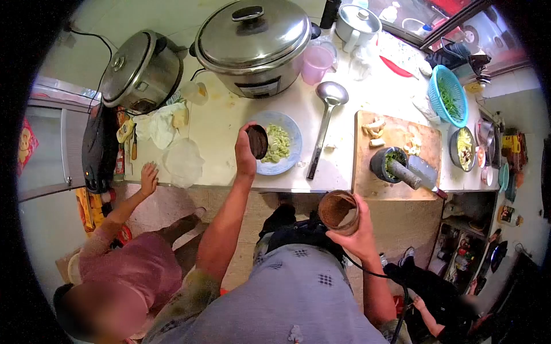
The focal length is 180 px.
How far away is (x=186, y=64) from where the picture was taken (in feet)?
1.73

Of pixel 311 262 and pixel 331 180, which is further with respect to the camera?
pixel 331 180

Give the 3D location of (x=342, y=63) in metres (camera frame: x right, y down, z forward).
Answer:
(0.212, -0.437, 0.546)

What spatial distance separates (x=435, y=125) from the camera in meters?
0.60

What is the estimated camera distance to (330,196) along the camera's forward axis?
0.37m

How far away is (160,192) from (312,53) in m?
1.76

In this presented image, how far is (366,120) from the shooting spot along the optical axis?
548 millimetres

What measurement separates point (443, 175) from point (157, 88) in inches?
51.55

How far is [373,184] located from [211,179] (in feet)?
1.88

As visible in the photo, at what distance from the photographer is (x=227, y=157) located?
1.938 feet

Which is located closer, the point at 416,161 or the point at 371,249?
the point at 371,249

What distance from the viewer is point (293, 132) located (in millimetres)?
542

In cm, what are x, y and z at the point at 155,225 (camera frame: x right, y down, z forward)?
(-146.5, 52.7, 152.8)

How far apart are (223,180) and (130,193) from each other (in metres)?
2.08

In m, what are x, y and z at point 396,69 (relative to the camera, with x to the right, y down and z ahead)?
(0.492, -0.488, 0.562)

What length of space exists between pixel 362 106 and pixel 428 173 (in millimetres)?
406

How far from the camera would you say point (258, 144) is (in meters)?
0.44

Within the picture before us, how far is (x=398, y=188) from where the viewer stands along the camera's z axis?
22.67 inches

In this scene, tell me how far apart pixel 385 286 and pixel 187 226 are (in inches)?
52.52

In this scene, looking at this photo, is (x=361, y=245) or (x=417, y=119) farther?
(x=417, y=119)

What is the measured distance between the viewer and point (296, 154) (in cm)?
55.1
